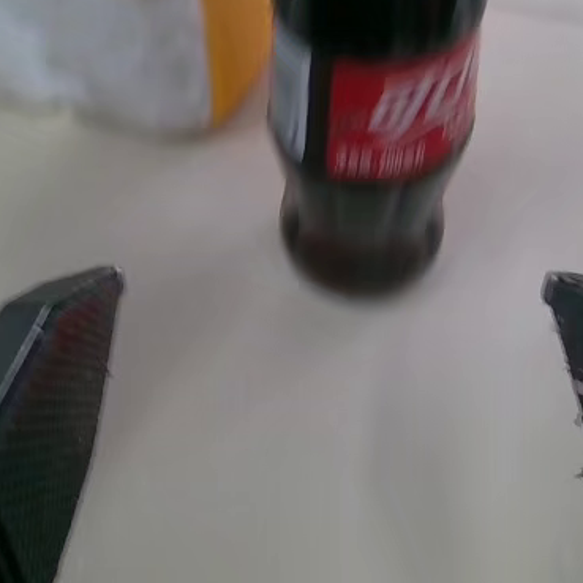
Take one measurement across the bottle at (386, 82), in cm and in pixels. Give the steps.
Actual size ~ 5.4 cm
Endpoints: (271, 78), (475, 86)
Size in the image = sqrt((475 - 271)**2 + (86 - 78)**2) = 204 px
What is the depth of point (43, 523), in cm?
6.9
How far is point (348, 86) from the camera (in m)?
0.150
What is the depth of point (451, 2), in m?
0.140
